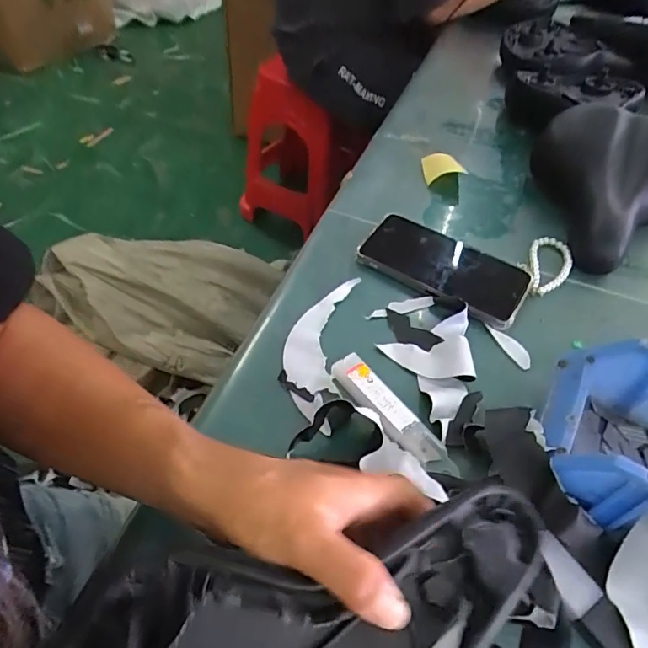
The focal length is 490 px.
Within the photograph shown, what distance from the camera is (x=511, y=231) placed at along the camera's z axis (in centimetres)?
56.9

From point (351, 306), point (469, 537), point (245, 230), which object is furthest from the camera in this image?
point (245, 230)

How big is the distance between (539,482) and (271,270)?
0.80 metres

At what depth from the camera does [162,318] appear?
2.961 ft

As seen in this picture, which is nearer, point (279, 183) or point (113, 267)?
point (113, 267)

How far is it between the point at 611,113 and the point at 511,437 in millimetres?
486

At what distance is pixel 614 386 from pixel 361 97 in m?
1.09

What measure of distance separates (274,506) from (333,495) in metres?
0.03

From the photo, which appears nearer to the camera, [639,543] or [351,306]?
[639,543]

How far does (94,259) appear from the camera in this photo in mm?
884

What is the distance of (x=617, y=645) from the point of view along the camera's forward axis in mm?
286

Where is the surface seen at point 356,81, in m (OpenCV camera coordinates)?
(0.080, -0.603, 1.199)

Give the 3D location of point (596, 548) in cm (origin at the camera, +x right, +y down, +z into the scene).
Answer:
(18.0, 14.8, 32.2)

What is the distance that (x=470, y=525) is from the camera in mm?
245

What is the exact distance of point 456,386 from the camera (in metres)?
0.40

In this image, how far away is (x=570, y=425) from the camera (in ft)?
1.11

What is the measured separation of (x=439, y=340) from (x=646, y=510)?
0.637ft

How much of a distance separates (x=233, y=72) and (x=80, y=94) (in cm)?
106.9

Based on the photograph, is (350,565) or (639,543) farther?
(639,543)

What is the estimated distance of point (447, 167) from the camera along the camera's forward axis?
0.62m

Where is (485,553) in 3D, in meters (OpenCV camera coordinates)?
(0.079, 0.112, 0.238)

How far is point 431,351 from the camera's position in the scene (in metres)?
0.42

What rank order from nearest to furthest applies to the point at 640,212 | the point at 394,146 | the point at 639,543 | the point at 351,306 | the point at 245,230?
the point at 639,543
the point at 351,306
the point at 640,212
the point at 394,146
the point at 245,230
